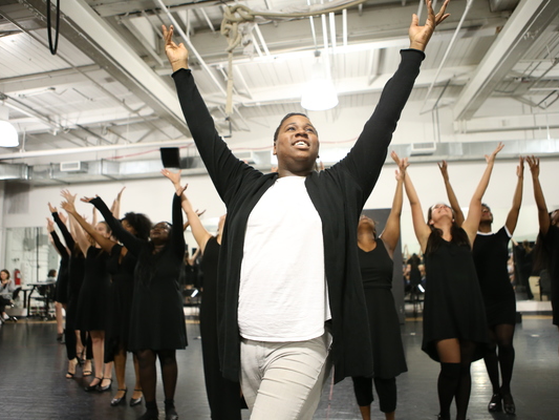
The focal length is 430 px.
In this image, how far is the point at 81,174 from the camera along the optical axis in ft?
31.5

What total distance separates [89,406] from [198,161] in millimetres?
6517

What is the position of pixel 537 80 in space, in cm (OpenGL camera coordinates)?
(424, 213, -701)

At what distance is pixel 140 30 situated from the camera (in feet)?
18.7

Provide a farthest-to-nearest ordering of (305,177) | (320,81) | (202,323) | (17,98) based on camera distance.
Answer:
(17,98), (320,81), (202,323), (305,177)

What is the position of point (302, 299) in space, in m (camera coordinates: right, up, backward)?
(0.06, -0.23, -1.13)

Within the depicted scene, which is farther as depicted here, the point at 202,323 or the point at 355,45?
the point at 355,45

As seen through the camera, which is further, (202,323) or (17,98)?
(17,98)

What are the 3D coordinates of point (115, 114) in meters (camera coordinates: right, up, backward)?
(-3.18, 1.85, -8.51)

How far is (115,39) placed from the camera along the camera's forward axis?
5200 millimetres

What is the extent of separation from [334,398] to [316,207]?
2.79 meters

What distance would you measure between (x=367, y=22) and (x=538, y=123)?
490 centimetres

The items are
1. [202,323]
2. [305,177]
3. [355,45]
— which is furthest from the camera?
[355,45]

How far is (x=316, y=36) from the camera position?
582 cm

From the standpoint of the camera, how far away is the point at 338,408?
321 centimetres

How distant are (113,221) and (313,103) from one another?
8.09ft

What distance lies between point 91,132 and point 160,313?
24.3 ft

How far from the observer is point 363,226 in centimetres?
279

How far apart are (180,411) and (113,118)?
22.1 feet

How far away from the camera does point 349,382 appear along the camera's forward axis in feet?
13.4

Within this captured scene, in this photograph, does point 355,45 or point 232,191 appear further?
point 355,45

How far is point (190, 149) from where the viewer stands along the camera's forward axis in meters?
9.79

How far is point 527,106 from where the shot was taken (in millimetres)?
8640
